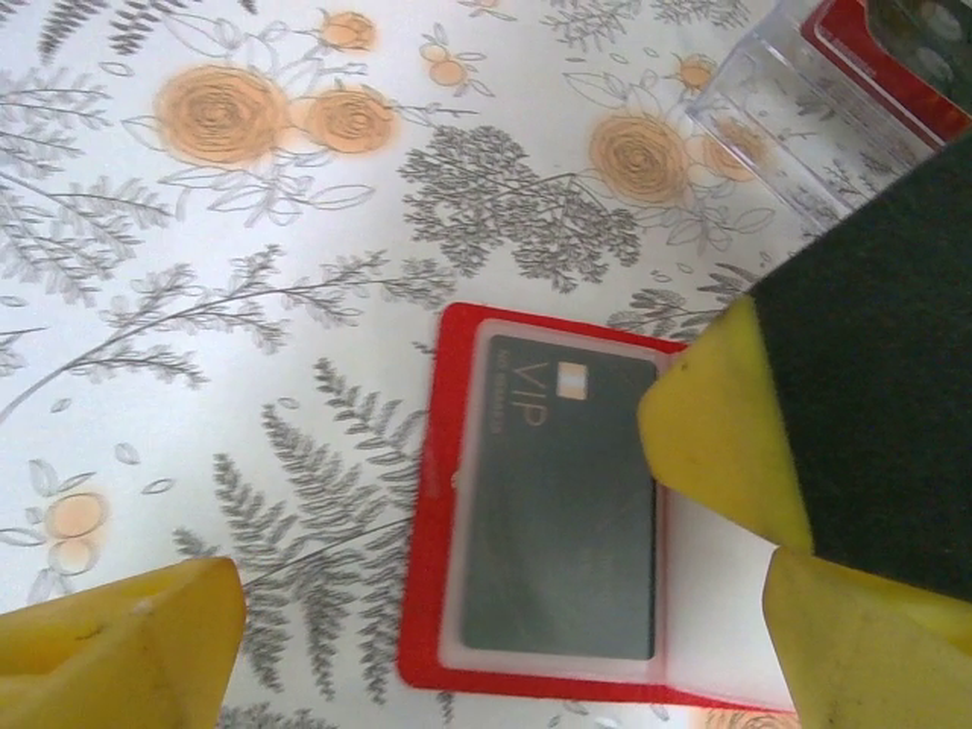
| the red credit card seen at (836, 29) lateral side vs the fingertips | Right. |
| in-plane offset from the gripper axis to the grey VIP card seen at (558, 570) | 0.6 in right, 1.9 in down. |
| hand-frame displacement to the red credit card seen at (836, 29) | 5.0 in right, 3.5 in up, 7.2 in forward. |
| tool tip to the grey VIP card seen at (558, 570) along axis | 2.0 in. |
